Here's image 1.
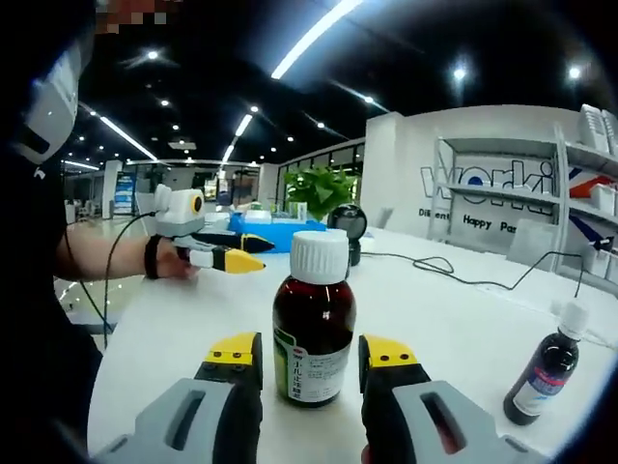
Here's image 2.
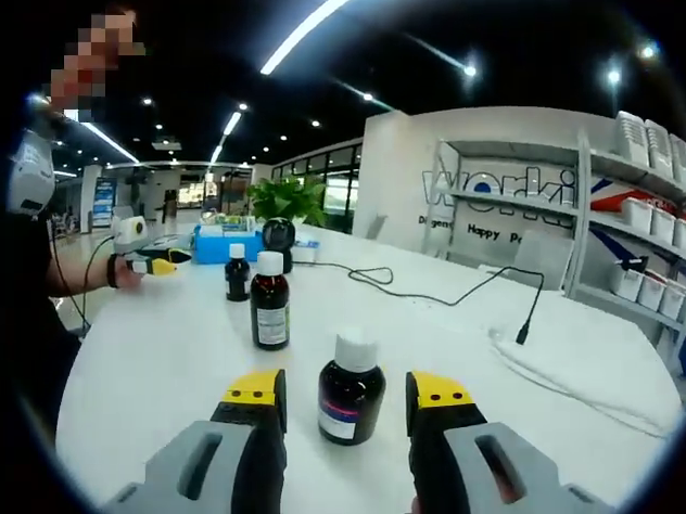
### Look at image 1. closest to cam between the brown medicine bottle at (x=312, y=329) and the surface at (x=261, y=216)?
The brown medicine bottle at (x=312, y=329).

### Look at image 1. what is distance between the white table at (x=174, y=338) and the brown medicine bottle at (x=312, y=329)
16.1 cm.

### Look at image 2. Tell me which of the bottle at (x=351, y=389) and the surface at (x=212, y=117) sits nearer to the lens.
The bottle at (x=351, y=389).

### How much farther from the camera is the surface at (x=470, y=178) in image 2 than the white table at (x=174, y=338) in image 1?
209.0 cm.

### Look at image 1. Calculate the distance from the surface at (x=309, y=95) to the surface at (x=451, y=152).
245.3 cm.

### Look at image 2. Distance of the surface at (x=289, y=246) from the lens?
56.3 cm.

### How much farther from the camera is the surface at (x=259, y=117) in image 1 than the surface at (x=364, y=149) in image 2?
53.4 cm.

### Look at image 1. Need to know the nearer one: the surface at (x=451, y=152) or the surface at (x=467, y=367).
The surface at (x=467, y=367).

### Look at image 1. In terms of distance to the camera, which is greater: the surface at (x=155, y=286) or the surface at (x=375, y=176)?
The surface at (x=375, y=176).

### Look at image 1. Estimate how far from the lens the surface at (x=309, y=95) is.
288.9 cm.

